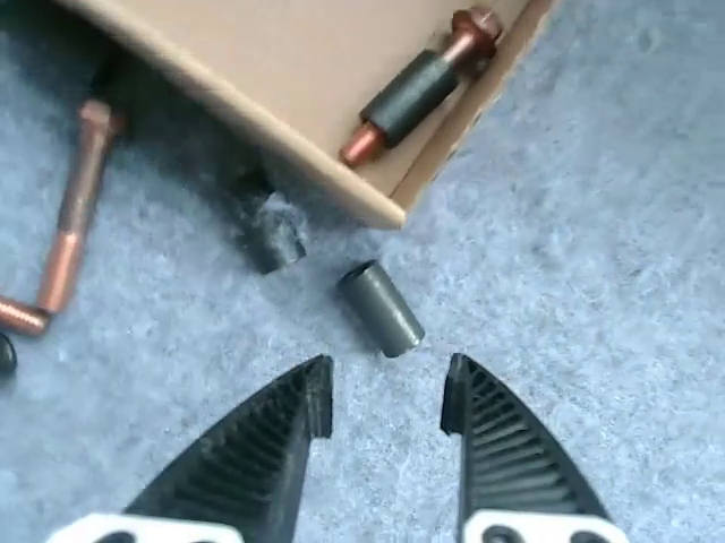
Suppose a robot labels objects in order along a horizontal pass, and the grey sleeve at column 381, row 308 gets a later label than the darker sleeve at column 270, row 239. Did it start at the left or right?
Left.

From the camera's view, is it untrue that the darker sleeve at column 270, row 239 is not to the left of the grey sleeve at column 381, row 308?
Yes.

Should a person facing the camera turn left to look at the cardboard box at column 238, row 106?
No.

